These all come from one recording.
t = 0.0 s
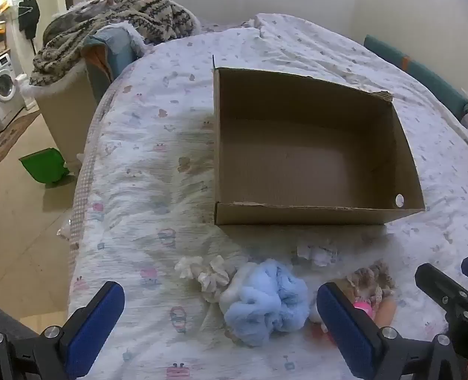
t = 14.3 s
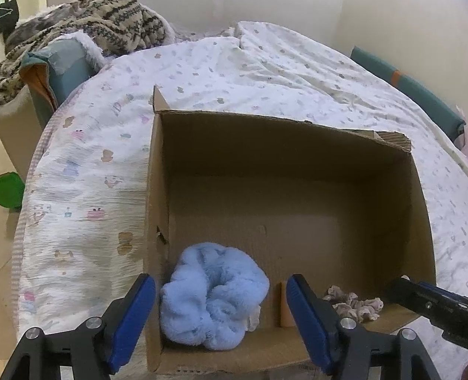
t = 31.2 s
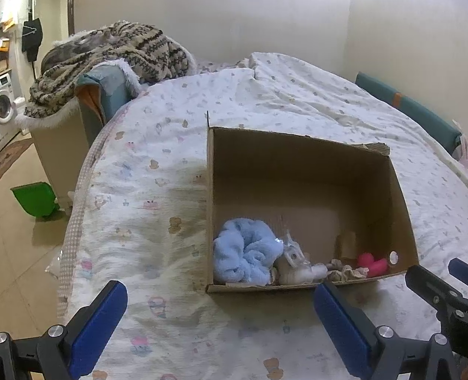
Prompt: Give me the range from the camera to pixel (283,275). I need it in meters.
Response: Maybe 0.268 m.

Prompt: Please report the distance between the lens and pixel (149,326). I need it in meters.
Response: 0.210 m or so.

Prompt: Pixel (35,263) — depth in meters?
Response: It's 0.713 m away.

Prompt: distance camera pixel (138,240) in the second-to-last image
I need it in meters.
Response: The depth is 0.242 m.

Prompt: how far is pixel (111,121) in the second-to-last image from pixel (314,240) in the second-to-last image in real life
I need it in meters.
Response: My estimate is 0.384 m.

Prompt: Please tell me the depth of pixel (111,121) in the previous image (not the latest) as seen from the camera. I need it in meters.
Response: About 0.361 m.

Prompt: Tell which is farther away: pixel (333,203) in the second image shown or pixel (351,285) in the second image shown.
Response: Pixel (333,203) in the second image shown, by depth.

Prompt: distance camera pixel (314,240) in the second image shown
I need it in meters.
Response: That's 0.259 m.

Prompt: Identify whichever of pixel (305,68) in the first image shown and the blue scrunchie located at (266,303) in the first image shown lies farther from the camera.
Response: Pixel (305,68) in the first image shown.

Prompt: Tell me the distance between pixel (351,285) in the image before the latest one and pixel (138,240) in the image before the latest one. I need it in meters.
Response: Best guess: 0.266 m.

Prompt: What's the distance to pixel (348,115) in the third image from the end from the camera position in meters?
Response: Around 0.343 m.

